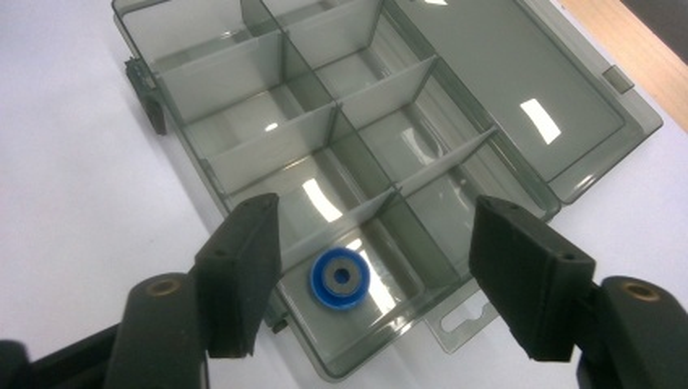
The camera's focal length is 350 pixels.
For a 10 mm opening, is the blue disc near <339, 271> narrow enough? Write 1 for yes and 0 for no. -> 0
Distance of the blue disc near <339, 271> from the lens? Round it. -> About 17 cm from the camera.
